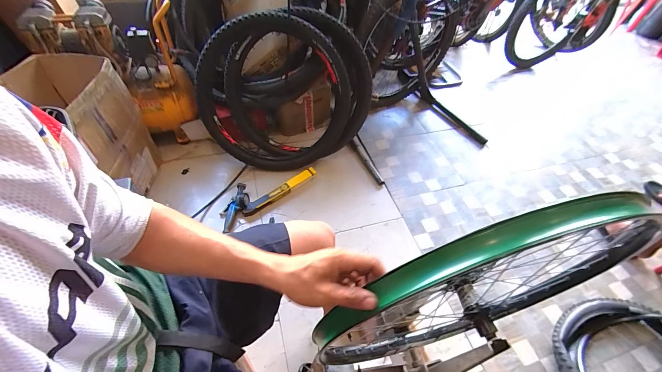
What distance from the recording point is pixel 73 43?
108.2cm

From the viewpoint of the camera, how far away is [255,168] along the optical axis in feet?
4.594

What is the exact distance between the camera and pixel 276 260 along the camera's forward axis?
36.4 centimetres

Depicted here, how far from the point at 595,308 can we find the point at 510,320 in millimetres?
304

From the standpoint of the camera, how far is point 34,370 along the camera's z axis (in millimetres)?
202

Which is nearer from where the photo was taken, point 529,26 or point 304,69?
point 304,69

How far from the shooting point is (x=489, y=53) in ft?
7.808

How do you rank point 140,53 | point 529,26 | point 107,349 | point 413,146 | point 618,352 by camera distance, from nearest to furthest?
point 107,349 < point 618,352 < point 140,53 < point 413,146 < point 529,26

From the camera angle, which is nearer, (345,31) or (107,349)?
(107,349)

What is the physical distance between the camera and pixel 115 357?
1.069 feet

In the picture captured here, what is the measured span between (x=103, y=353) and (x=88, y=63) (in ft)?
3.717

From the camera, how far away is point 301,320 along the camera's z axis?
3.223 feet

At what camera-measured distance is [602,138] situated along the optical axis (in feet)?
5.794

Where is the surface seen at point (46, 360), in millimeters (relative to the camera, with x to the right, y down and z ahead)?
(-207, 127, 210)

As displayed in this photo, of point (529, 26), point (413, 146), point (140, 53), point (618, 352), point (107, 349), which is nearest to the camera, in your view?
point (107, 349)

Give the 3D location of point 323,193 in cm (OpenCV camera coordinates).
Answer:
(-3.6, 3.6, 142.5)

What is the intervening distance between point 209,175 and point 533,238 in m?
1.363

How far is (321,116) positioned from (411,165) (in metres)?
0.553

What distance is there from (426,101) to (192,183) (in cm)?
146.2

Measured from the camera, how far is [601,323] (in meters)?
1.005

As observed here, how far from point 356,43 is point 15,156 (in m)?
1.203

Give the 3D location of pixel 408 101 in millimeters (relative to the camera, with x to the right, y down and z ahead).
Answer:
(499, -541, 1846)

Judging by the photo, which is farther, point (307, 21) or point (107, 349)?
point (307, 21)
